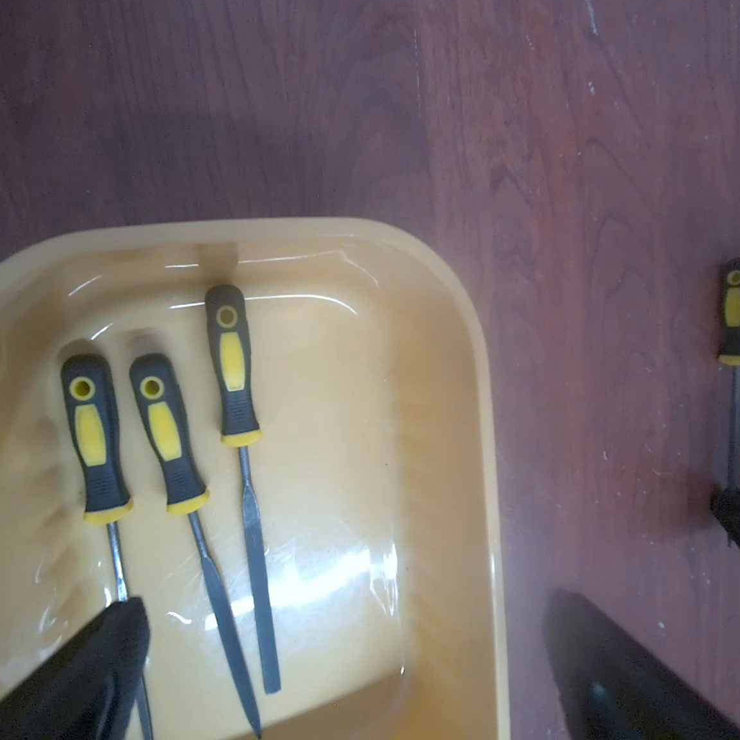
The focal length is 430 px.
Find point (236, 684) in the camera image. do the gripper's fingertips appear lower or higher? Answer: higher
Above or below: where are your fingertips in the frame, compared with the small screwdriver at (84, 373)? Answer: below
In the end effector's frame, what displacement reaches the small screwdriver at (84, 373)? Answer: 0.100 meters left; 0.013 meters up; 0.082 meters forward
